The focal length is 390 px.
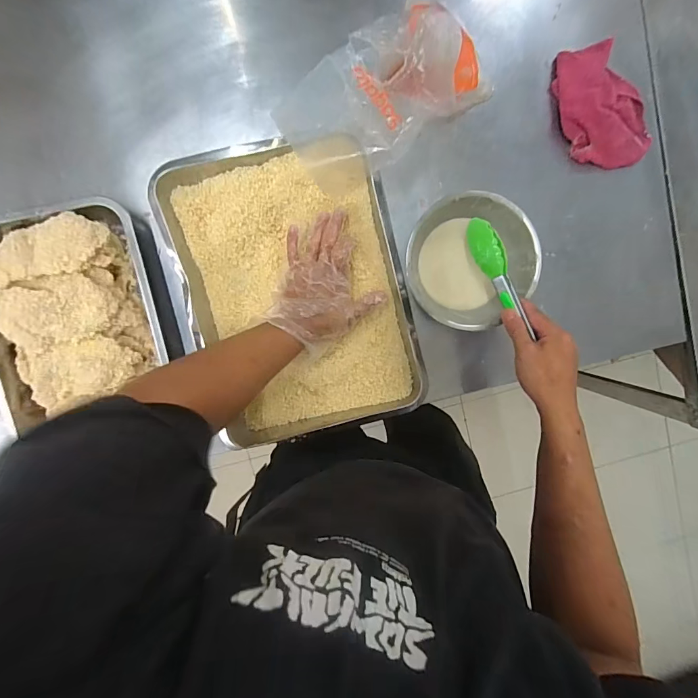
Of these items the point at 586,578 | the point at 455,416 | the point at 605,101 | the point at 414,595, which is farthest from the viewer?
the point at 455,416

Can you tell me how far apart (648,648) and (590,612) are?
199.6cm

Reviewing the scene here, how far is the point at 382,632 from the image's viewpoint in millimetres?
179

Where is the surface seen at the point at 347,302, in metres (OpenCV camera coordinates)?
(0.002, -0.062, 0.513)

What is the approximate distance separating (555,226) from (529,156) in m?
0.11

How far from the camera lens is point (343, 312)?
1.662ft

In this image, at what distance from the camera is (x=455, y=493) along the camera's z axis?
0.40 m

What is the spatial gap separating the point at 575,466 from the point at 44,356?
24.69 inches

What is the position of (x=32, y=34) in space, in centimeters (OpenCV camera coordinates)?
(-39.4, -39.7, 51.1)

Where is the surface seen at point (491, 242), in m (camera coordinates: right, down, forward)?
(0.176, -0.131, 0.459)

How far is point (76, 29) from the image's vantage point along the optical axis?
0.51 meters

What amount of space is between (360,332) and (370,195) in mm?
183

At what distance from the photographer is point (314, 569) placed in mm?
199

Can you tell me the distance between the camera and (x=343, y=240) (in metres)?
0.50

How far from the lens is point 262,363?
44.7 centimetres

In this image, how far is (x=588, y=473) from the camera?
0.39 meters

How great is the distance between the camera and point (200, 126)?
0.54 m

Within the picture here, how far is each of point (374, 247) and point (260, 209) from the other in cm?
15.8

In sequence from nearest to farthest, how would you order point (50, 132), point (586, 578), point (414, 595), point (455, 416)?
point (414, 595), point (586, 578), point (50, 132), point (455, 416)

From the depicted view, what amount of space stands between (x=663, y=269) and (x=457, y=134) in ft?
1.24

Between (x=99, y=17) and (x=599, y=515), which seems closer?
(x=599, y=515)

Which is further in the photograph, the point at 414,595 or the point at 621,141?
the point at 621,141
